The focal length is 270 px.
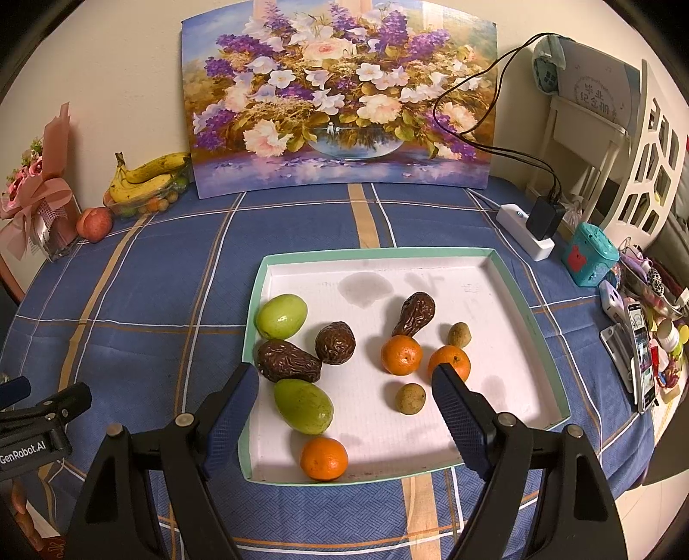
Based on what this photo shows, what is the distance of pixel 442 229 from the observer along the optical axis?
1.180ft

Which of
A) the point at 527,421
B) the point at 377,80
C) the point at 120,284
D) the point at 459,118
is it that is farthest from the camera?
the point at 459,118

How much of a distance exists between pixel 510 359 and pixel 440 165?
370 millimetres

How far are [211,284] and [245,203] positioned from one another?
0.586 ft

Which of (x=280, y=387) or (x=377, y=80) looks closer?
(x=280, y=387)

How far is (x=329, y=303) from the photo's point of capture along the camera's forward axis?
27.6cm

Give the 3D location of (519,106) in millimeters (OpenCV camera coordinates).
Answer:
(391, -421, 373)

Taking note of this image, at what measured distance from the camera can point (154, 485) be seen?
14.4 cm

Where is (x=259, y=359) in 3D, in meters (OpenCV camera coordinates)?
(-0.069, 0.052, 0.205)

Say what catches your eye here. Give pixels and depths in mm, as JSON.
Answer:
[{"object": "power strip", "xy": [523, 231], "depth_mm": 342}, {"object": "flower painting", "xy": [340, 108], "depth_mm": 360}]

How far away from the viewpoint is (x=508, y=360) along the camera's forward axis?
229mm

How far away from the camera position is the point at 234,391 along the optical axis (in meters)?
0.09

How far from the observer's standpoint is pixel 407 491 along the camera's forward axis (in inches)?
6.33

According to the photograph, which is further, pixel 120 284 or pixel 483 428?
pixel 120 284

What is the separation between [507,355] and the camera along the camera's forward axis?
0.23 m

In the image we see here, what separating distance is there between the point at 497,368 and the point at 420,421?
99mm

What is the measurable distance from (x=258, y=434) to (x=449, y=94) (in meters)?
0.56

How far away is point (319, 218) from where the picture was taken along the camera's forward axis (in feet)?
1.21
